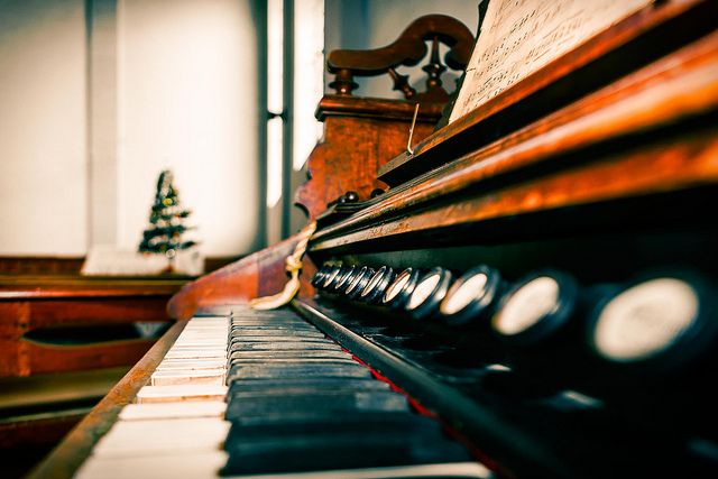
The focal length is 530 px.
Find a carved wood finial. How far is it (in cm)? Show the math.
Position in the image: (407, 57)
Edge pixels: (329, 84), (472, 42)
Size in pixels = √((472 − 329)² + (84 − 42)²) = 149 px
Physical size ≈ 20.0 cm
Distance = focal length × physical size / size in pixels = 530 × 20.0 / 149 = 71.1 cm
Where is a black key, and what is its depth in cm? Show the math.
Position in the image: (339, 451)
Edge pixels: (229, 456), (465, 449)
Size in pixels = √((465 − 229)² + (456 − 449)²) = 236 px
Physical size ≈ 9.7 cm
Distance = focal length × physical size / size in pixels = 530 × 9.7 / 236 = 21.8 cm
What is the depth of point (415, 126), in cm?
66.0
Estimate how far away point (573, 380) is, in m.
0.247
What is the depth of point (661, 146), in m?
0.198
